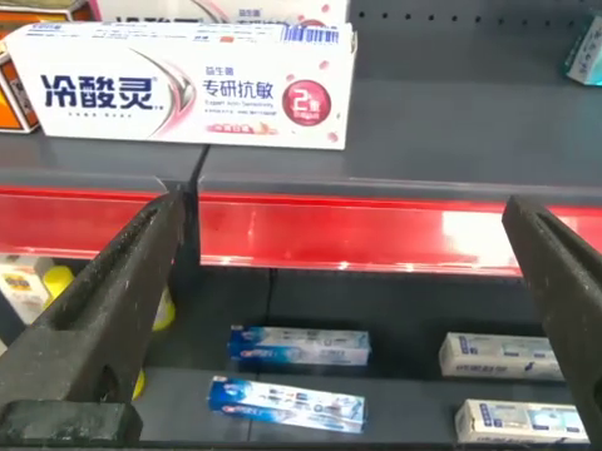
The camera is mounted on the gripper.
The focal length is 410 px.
Between the surface at (65, 397) and the surface at (335, 51), the object deeper in the scene is the surface at (335, 51).
The estimated depth of the surface at (227, 174) from the camera is 9 inches.
As the crow flies, the red lip at (437, 238) to the surface at (335, 51) is 5 inches.
A string stretched from the surface at (122, 102) to the surface at (65, 397) would measure 8 inches.
The distance between the lens and the red lip at (437, 238) is 9 inches.
The z-distance from the camera to the surface at (122, 102) is 9 inches.
As far as I can tell, the surface at (410, 154) is 10 inches from the camera.
The surface at (568, 133) appears at a camera distance of 11 inches.
